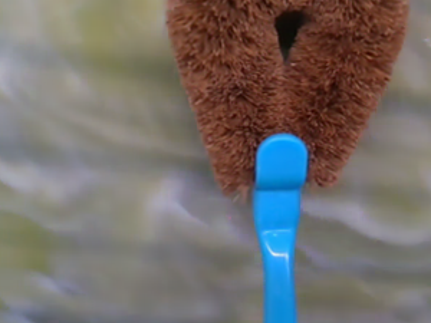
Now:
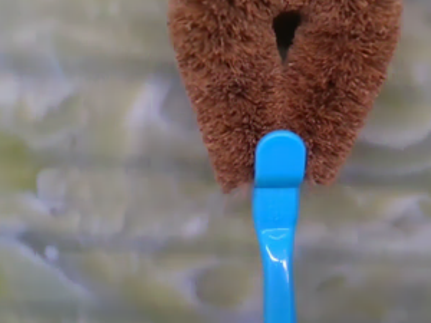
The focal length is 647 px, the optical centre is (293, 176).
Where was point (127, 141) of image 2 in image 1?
[144, 232]
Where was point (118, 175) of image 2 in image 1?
[132, 264]
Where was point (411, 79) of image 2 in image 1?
[423, 185]
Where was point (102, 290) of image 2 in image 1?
out of view
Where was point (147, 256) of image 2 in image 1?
out of view
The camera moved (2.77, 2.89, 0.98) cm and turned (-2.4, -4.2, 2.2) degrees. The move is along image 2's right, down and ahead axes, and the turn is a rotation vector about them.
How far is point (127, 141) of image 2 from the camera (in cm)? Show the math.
Match in image 1: (144, 232)
Lens distortion: small
Corrected for the turn = (144, 232) rotated by (2.4, 4.2, -2.2) degrees = (195, 209)
Disparity in x = 195 − 127 = 68 px
Pixels from centre = 195 − 293 = -98 px
Depth = (focal length × move right − pixels from centre × move ahead) / disparity = (647 × 2.77 − (-98) × 0.98) / 68 = (1792.19 − (-96.04)) / 68 = 1888.23 / 68 = 27.8 cm
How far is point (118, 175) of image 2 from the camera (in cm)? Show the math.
Match in image 1: (132, 264)
Lens distortion: small
Corrected for the turn = (132, 264) rotated by (2.4, 4.2, -2.2) degrees = (185, 240)
Disparity in x = 185 − 118 = 67 px
Pixels from centre = 185 − 293 = -108 px
Depth = (focal length × move right − pixels from centre × move ahead) / disparity = (647 × 2.77 − (-108) × 0.98) / 67 = (1792.19 − (-105.84)) / 67 = 1898.03 / 67 = 28.3 cm
